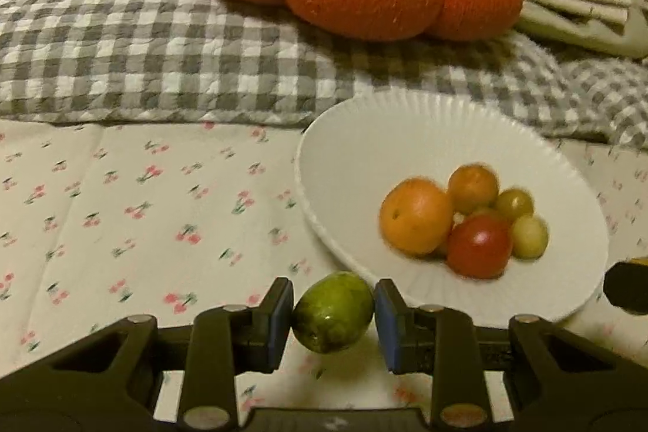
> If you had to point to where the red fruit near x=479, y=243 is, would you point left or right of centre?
Right
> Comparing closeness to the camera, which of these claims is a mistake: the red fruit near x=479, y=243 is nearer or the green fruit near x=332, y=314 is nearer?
The red fruit is nearer
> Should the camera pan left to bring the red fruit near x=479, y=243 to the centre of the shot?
No
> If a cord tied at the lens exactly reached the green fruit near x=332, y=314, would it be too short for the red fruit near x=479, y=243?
Yes
